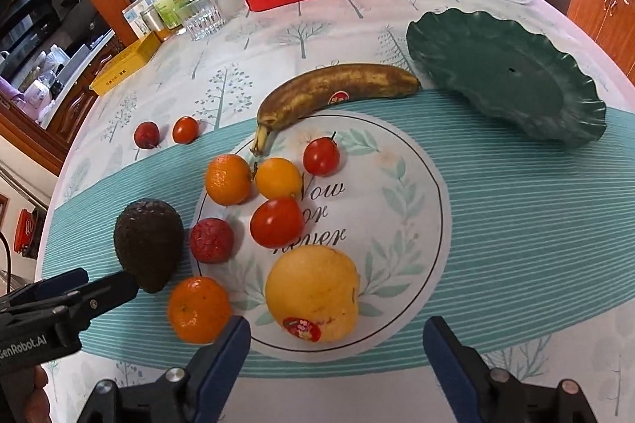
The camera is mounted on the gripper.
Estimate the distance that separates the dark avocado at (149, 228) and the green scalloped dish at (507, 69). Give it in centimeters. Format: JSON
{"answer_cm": 36.9}

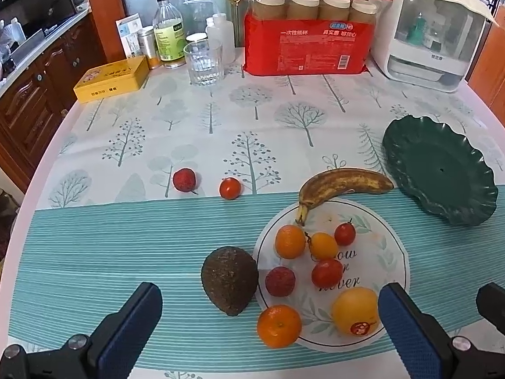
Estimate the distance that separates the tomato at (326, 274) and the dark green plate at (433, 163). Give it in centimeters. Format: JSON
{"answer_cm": 29.8}

